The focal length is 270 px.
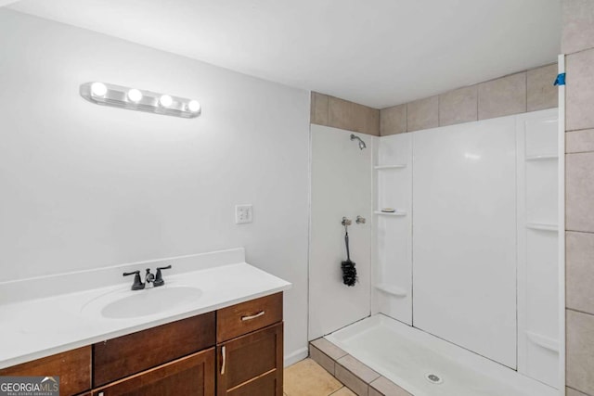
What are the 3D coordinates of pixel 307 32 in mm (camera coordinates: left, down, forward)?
(-54, -841, 1398)

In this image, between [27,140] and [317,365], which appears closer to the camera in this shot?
[27,140]

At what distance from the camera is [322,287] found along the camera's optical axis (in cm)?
232

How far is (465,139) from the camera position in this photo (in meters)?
2.15

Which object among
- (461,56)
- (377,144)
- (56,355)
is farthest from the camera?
(377,144)

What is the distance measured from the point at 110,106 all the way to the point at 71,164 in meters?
0.35

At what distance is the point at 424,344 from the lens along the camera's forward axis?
236 centimetres

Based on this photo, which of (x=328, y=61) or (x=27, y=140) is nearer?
(x=27, y=140)

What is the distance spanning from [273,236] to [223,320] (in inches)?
32.6

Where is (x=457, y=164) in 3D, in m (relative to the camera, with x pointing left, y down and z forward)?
(-1.28, -0.27, 2.20)

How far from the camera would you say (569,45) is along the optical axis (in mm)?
1046

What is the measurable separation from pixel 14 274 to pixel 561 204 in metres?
2.29

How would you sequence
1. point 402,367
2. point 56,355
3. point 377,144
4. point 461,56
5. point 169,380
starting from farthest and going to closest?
point 377,144, point 402,367, point 461,56, point 169,380, point 56,355

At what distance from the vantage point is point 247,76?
1.87 m

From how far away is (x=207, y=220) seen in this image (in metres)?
1.71

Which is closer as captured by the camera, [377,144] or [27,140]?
[27,140]

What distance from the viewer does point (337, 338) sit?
2365mm

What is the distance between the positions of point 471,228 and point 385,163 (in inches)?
37.3

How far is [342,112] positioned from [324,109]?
0.70 feet

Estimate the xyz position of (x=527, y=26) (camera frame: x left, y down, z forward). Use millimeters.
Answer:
(-1126, -838, 1341)

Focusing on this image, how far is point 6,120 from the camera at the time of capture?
3.90ft

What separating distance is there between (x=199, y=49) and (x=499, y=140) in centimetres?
209

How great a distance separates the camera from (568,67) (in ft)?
3.43
